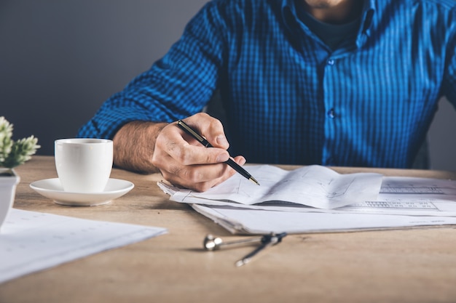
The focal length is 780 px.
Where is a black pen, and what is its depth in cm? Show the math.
Pixel: (209, 145)
Edge pixels: (177, 121), (258, 184)
Size in pixels = √((258 − 177)² + (184 − 121)²) = 103 px
Actual size ≈ 14.8 cm
Distance = focal length × actual size / size in pixels = 780 × 14.8 / 103 = 112.1 cm
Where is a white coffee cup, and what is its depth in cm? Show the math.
Pixel: (84, 163)
Edge pixels: (55, 157), (110, 170)
Size in pixels = √((110 − 55)² + (170 − 157)²) = 57 px
Actual size ≈ 7.3 cm
Distance = focal length × actual size / size in pixels = 780 × 7.3 / 57 = 99.9 cm
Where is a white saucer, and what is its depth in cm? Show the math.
Pixel: (81, 198)
Edge pixels: (30, 186), (130, 190)
Size in pixels = √((130 − 30)² + (190 − 186)²) = 100 px
Actual size ≈ 12.9 cm
Distance = focal length × actual size / size in pixels = 780 × 12.9 / 100 = 100.6 cm
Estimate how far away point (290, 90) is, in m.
1.647
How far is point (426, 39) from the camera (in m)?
1.619
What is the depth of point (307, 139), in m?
1.650
